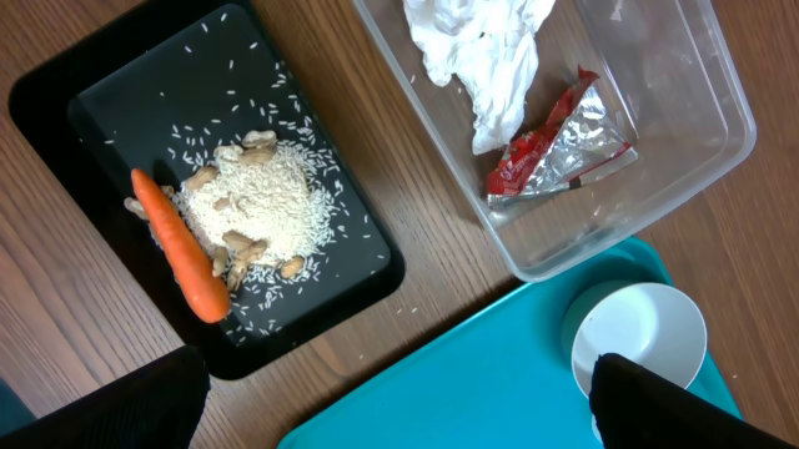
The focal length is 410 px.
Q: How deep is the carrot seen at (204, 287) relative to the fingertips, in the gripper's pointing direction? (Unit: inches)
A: Roughly 7.8in.
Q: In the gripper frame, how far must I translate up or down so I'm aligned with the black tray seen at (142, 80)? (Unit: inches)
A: The up/down move of the end effector in its own frame that lines it up with the black tray seen at (142, 80) is 1.4in up.
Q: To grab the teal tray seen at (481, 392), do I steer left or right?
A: Right, no doubt.
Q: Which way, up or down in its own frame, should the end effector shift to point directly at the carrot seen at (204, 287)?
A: For pointing at the carrot seen at (204, 287), the required vertical shift in the end effector's frame is down.
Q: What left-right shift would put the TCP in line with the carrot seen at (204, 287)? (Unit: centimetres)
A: 15.8cm to the left or so.
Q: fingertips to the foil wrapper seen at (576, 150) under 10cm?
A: No
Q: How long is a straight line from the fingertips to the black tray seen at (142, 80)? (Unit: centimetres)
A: The fingertips are 33.3cm from the black tray seen at (142, 80).
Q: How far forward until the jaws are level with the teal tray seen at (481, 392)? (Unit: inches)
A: Around 8.2in to go.
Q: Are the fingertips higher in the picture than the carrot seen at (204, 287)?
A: No.
